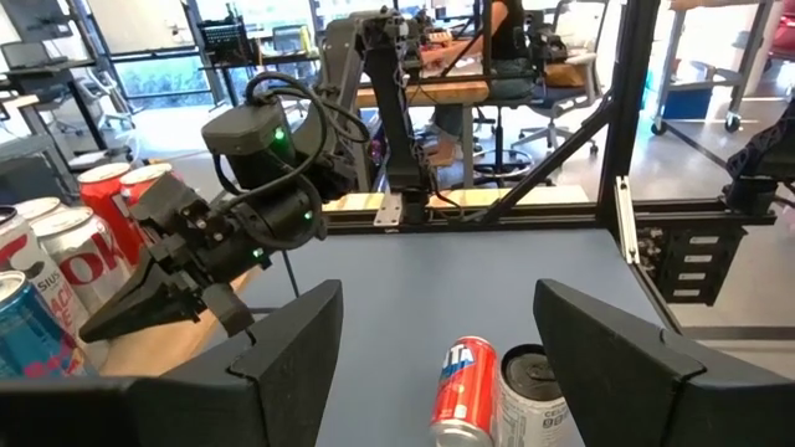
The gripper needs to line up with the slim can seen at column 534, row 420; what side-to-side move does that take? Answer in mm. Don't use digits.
Right: eighty-six millimetres

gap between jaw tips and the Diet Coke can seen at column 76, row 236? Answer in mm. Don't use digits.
Three hundred seventy-six millimetres

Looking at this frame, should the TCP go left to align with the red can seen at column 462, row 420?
No

